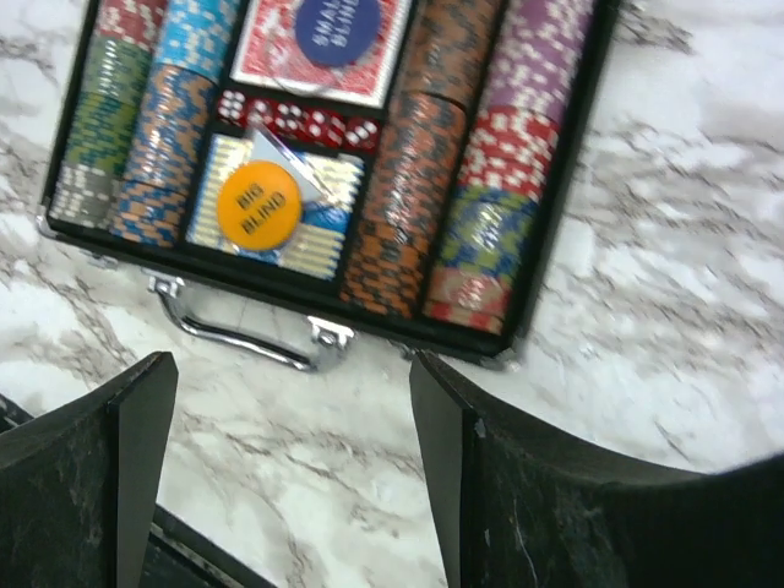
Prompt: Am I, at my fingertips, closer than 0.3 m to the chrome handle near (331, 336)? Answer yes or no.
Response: yes

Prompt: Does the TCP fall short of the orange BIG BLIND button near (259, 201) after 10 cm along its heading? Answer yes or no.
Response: yes

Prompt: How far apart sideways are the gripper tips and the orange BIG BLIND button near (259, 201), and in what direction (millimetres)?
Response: 24 mm to the left

